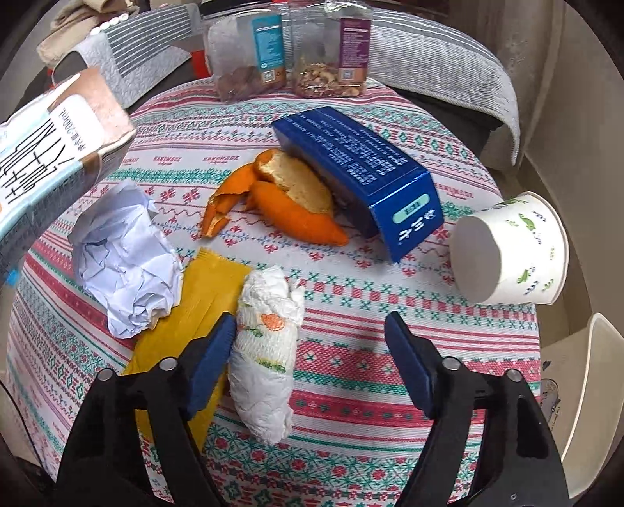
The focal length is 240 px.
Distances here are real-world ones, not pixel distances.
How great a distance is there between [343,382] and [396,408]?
0.035 metres

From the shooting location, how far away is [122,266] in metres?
0.107

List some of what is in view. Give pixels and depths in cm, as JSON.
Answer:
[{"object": "paper cup", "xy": [511, 250], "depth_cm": 9.5}, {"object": "dark blue box", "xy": [359, 164], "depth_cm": 13.7}, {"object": "yellow wrapper", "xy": [195, 312], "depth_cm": 12.4}, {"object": "rolled white tissue", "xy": [269, 351], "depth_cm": 9.8}]

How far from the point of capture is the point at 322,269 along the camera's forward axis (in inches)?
5.86

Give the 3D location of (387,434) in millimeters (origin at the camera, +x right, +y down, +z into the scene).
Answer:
(41, 98, 99)

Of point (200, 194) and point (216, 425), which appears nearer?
point (216, 425)

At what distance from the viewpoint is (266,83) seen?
0.254 meters

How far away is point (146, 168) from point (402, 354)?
11.22 inches

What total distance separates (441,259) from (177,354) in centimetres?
17.7

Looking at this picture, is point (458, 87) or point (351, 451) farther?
point (458, 87)

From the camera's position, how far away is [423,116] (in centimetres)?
22.1

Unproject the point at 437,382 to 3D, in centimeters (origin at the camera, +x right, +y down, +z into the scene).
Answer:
(4.3, 4.4, 6.6)

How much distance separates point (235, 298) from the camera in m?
0.131

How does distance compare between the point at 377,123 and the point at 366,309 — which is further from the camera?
the point at 377,123

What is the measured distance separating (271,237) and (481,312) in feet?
0.503

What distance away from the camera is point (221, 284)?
0.137 meters

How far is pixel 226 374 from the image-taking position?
113 mm

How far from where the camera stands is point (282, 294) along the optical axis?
0.115m
